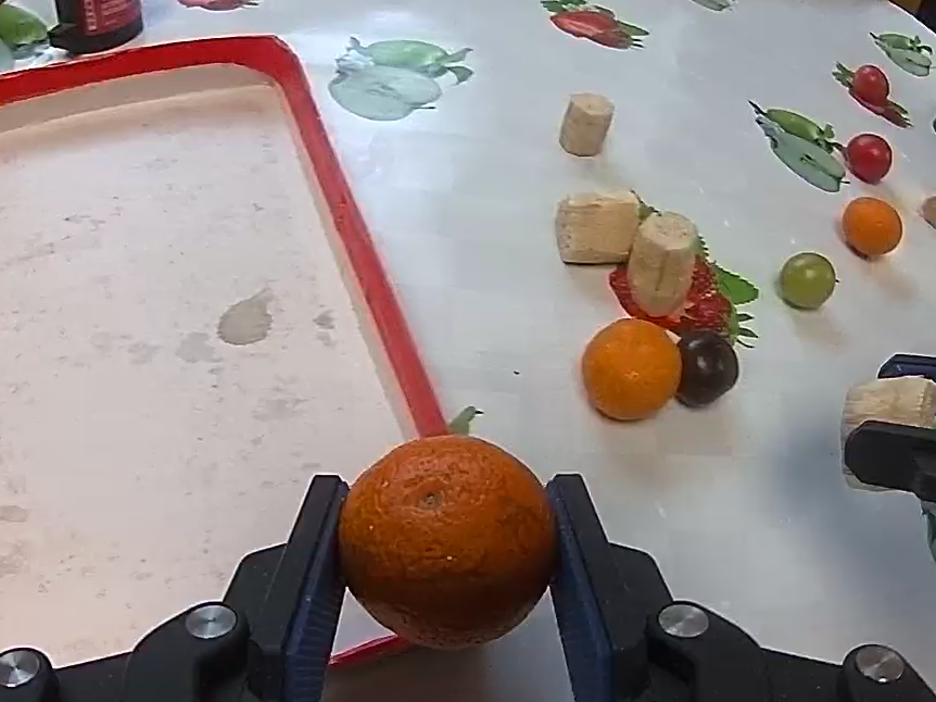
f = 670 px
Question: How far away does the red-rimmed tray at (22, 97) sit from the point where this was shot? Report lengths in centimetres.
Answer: approx. 28.6 centimetres

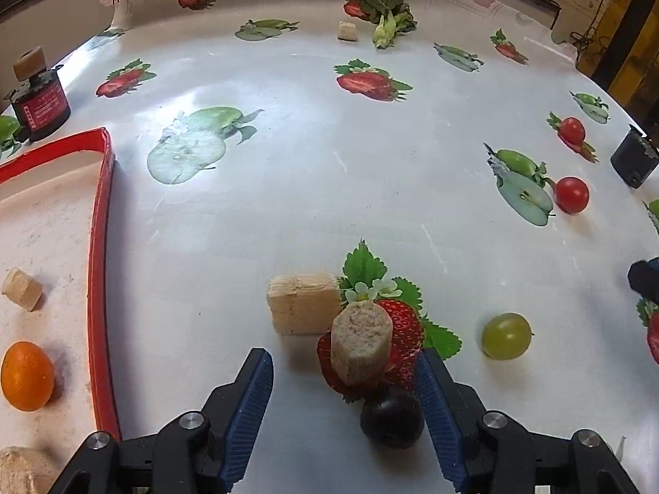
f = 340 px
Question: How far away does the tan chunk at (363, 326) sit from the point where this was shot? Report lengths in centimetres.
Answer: approx. 13.2 centimetres

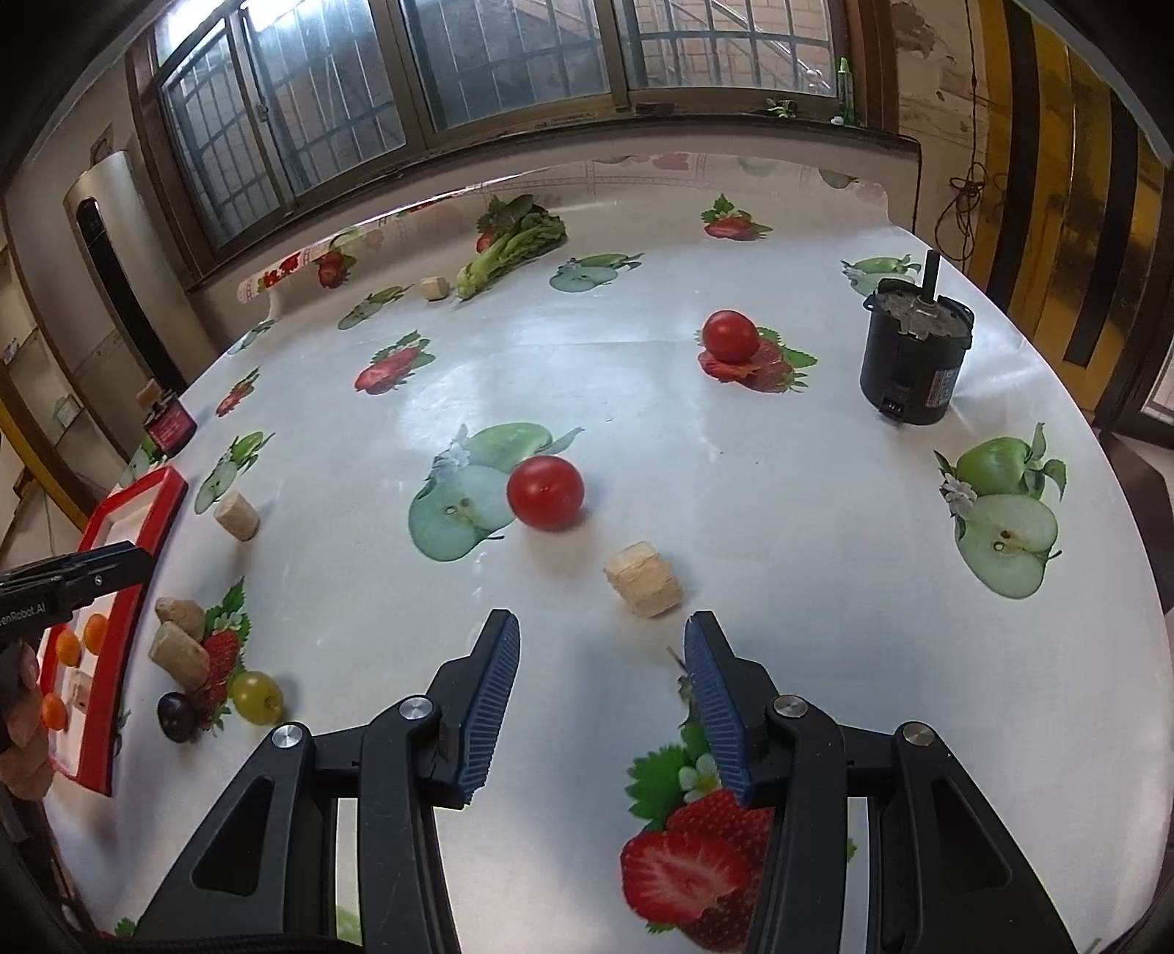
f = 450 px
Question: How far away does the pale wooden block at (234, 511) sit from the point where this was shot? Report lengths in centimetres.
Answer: approx. 21.4 centimetres

